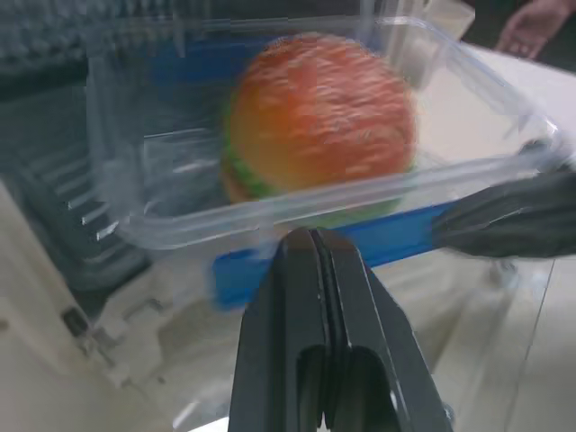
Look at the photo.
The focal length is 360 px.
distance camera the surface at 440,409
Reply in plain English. The surface at 440,409 appears at a camera distance of 5.4cm.
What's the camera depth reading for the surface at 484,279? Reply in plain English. The distance from the camera to the surface at 484,279 is 20.9cm.
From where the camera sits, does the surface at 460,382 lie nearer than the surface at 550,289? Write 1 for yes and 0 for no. 1
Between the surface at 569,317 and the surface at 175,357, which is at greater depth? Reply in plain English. Measured from the camera, the farther of the surface at 569,317 and the surface at 175,357 is the surface at 569,317.
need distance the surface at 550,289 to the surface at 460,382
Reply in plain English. Measured point to point, the surface at 550,289 and the surface at 460,382 are 9.1cm apart.
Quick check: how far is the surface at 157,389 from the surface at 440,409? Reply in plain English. The 3D distance between the surface at 157,389 and the surface at 440,409 comes to 13.8cm.
